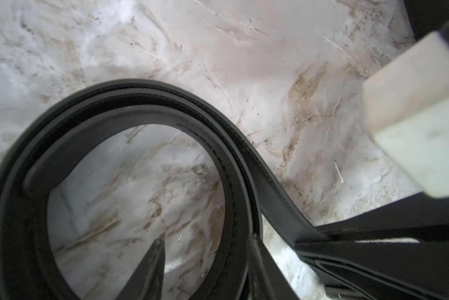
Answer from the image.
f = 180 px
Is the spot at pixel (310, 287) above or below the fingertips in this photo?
In the photo, the spot at pixel (310, 287) is below the fingertips.
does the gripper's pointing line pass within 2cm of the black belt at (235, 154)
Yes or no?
no
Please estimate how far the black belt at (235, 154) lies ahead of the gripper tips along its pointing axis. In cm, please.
To be level with the black belt at (235, 154), the gripper must still advance 3cm.
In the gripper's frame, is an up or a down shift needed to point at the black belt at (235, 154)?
In the tool frame, the vertical direction toward the black belt at (235, 154) is up.
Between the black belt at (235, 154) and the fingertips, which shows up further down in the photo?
The fingertips are further down in the photo.
